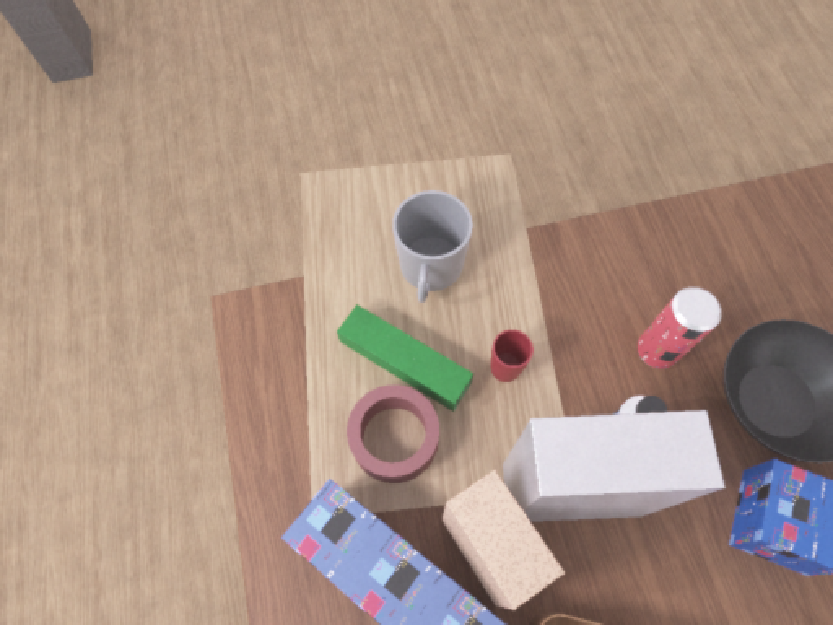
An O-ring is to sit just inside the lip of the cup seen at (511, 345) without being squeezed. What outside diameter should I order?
4.3 cm.
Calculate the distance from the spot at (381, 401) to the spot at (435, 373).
7.3 cm.
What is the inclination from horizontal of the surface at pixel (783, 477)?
0 deg.
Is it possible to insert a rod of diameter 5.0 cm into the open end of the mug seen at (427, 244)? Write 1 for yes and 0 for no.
1
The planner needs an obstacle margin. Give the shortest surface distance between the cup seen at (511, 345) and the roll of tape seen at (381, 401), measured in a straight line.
9.0 cm.
